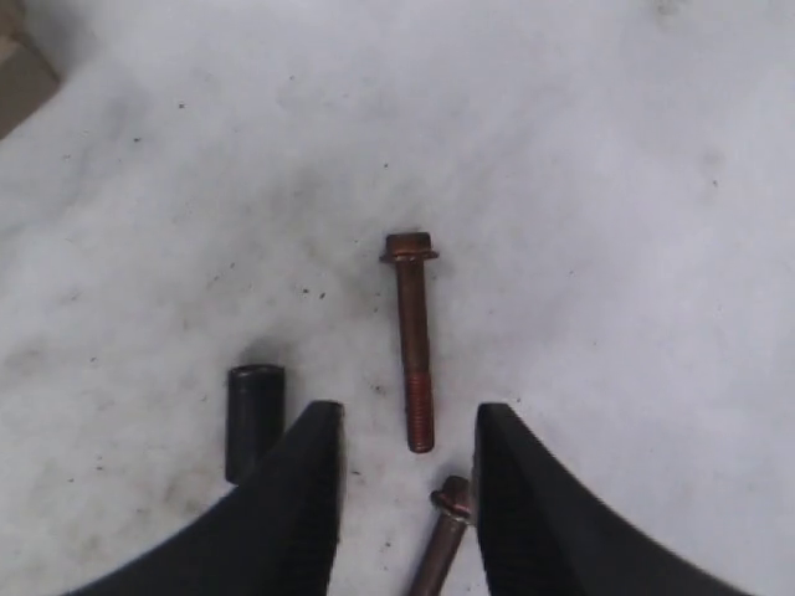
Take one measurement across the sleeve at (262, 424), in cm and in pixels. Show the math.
Physical size ≈ 1.7 cm
Endpoints: (226, 424), (283, 424)
Size in pixels = 283 - 226 = 57 px
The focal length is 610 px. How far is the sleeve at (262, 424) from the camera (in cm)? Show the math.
Distance = focal length × physical size / size in pixels = 610 × 1.7 / 57 = 18.2 cm
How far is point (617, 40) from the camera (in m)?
0.228
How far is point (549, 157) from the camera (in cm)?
22.0
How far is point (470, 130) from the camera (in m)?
0.214
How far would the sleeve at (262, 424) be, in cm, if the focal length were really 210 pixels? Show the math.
Distance = focal length × physical size / size in pixels = 210 × 1.7 / 57 = 6.3 cm
